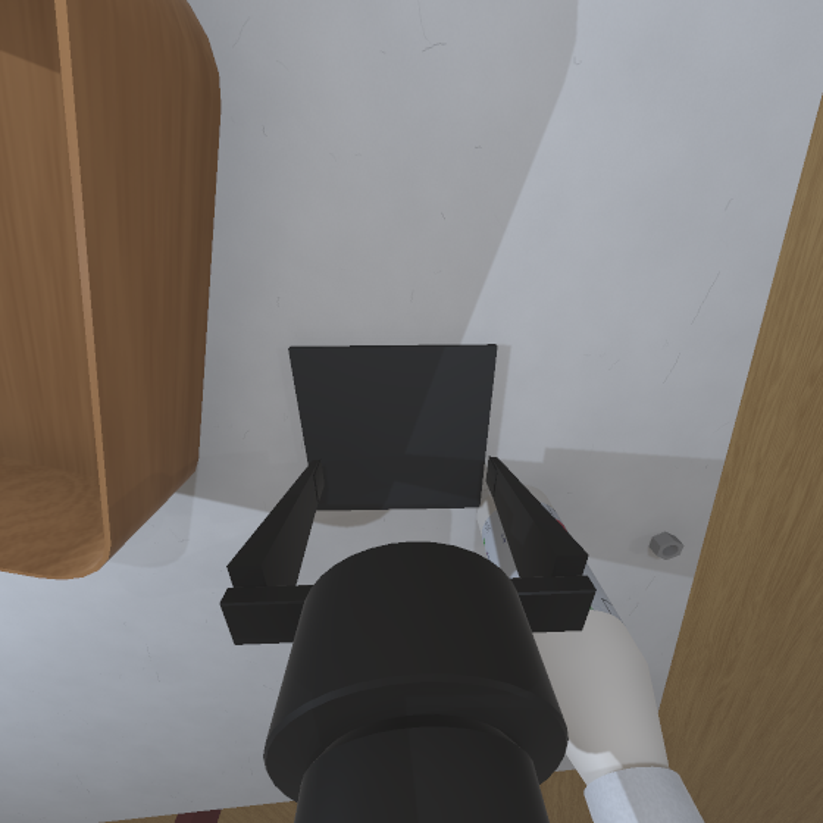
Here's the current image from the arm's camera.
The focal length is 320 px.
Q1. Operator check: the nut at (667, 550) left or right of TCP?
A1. Right.

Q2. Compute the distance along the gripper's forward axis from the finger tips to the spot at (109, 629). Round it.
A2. 3 centimeters.

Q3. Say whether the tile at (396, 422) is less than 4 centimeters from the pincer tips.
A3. Yes.

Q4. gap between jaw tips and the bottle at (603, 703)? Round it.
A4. 12 centimeters.

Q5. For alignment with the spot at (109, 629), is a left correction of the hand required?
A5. Yes.

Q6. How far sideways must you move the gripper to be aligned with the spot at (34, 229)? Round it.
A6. Left 16 centimeters.

